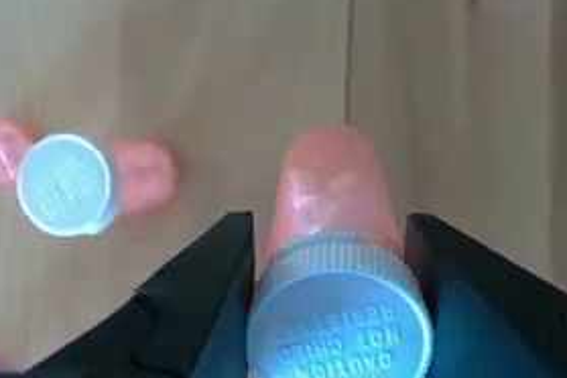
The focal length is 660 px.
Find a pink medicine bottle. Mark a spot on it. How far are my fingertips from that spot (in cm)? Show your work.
Where the fingertips would meet: pixel (341, 246), depth ≈ 11.0 cm
Pink medicine bottle: pixel (330, 269), depth ≈ 8.4 cm
Forward = object depth - fingertip depth = 8.4 - 11.0 = -2.6 cm
Right of the fingertips ≈ -0.4 cm
Down from the fingertips ≈ -0.2 cm
Distance = √(forward² + right² + down²) = √((-2.6)² + (-0.4)² + (-0.2)²) = 2.6 cm
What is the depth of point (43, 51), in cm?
23.9
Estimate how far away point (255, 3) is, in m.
0.224
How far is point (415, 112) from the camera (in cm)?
35.6
